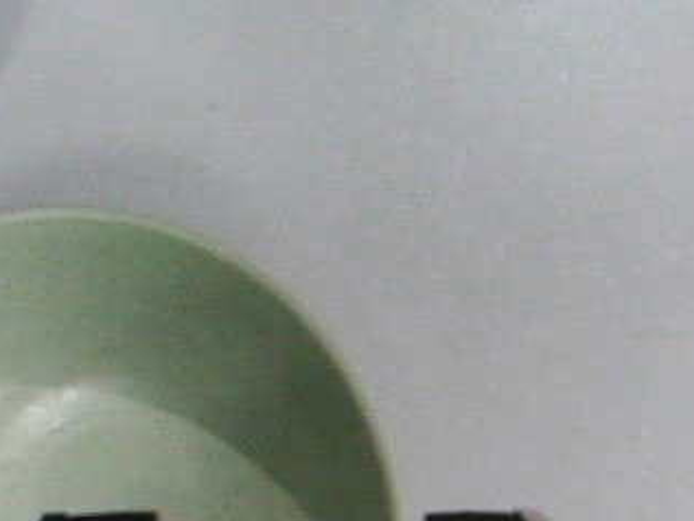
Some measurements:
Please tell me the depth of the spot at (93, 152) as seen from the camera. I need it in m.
Approximately 0.278 m
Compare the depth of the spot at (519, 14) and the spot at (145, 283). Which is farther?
The spot at (519, 14)
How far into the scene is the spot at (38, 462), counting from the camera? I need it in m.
Approximately 0.246 m
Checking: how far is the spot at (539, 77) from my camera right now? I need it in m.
Approximately 0.281 m
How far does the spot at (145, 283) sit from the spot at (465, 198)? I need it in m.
Approximately 0.092 m
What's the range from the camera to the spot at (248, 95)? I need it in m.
Approximately 0.281 m
